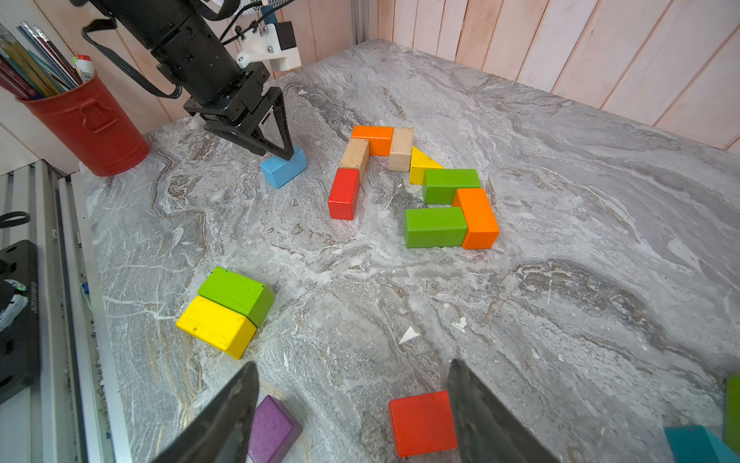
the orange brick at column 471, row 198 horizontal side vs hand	right
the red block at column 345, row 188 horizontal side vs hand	left
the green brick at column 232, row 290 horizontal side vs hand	left
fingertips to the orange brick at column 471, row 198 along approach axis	8.2 inches
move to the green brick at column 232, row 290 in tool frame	left: 4.5 inches; down: 2.7 inches; forward: 5.0 inches
